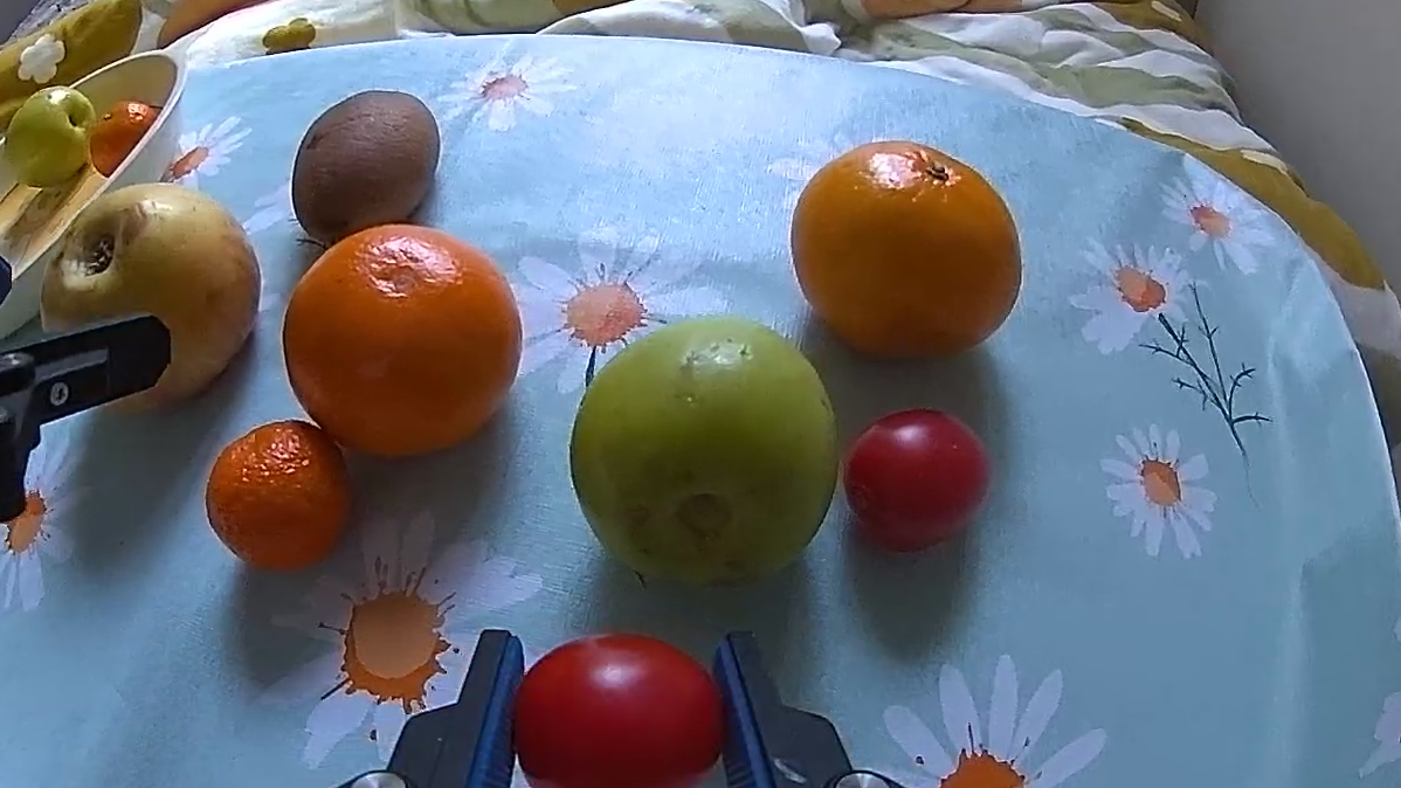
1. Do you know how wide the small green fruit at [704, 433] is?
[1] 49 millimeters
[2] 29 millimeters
1
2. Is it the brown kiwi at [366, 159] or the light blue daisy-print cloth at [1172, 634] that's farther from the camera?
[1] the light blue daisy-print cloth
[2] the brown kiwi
2
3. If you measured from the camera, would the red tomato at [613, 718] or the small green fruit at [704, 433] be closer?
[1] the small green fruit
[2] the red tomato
2
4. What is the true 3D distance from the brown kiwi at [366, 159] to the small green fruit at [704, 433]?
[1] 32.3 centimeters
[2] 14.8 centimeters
2
